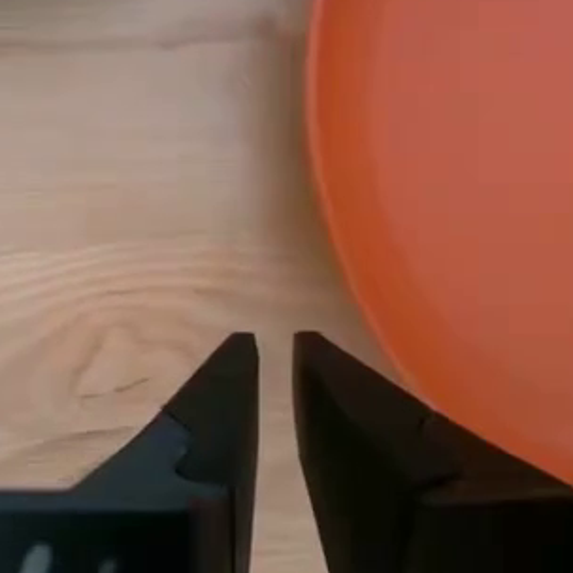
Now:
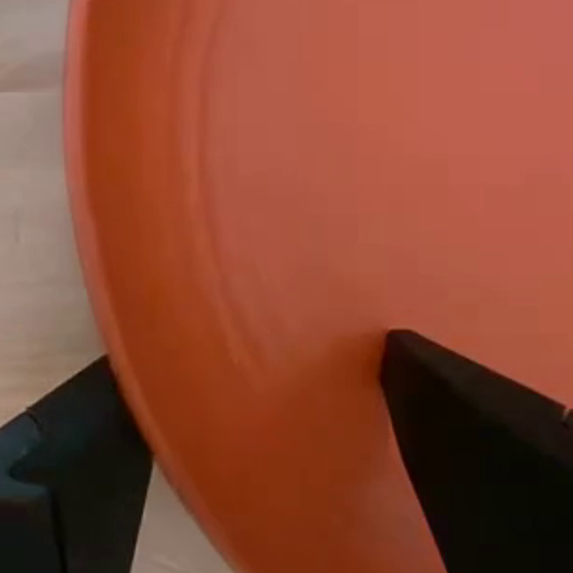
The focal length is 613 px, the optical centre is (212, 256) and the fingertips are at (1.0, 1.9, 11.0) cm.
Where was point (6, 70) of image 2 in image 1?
[220, 25]
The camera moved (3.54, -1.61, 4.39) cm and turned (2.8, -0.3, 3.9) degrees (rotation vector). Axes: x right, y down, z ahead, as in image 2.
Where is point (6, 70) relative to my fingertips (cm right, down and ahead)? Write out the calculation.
Same point in image 1: (220, 25)
Lens distortion: small
Without the rotation = (220, 25) rotated by (-2.8, 0.3, -3.9) degrees = (209, 58)
Disparity in x = 209 - 6 = 203 px
Pixels from centre = 209 - 212 = -3 px
Depth = (focal length * move right - pixels from centre * move ahead) / disparity = (613 * 3.54 - (-3) * 4.39) / 203 = (2170.02 - (-13.17)) / 203 = 2183.19 / 203 = 10.8 cm
Right of the camera = (x - centre x) * depth / focal length = (6 - 212) * 10.8 / 613 = -3.6 cm
Down from the camera = (y - centre y) * depth / focal length = (70 - 256) * 10.8 / 613 = -3.3 cm
Offset = (right, down, depth) - fingertips = (-3.6, -3.3, 10.8) - (1.0, 1.9, 11.0) = (-4.6, -5.2, -0.2) cm
Would the fingertips close on that exact spot? no
